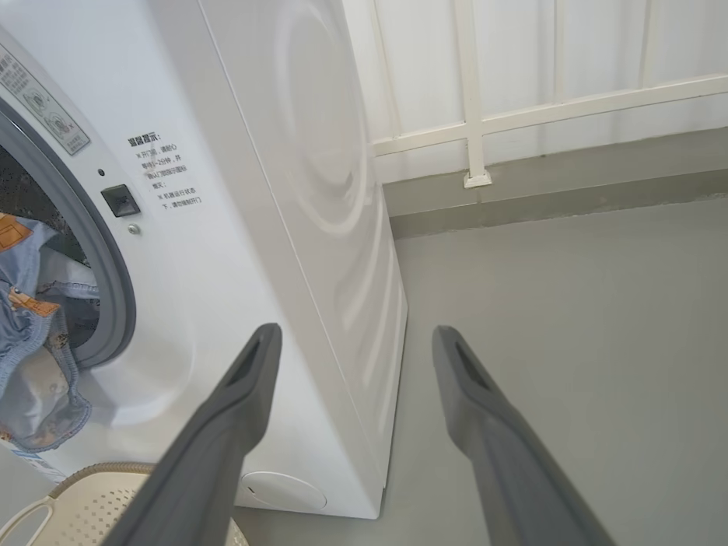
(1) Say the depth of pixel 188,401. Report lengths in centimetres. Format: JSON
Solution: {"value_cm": 31.5}
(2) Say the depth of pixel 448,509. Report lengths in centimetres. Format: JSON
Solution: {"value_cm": 41.1}
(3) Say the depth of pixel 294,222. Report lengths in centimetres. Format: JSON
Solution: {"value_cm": 26.2}
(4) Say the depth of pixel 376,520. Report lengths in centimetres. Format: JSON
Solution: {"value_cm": 41.9}
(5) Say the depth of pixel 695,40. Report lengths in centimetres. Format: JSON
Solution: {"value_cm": 65.7}
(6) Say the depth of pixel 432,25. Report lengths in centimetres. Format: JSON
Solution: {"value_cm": 66.6}
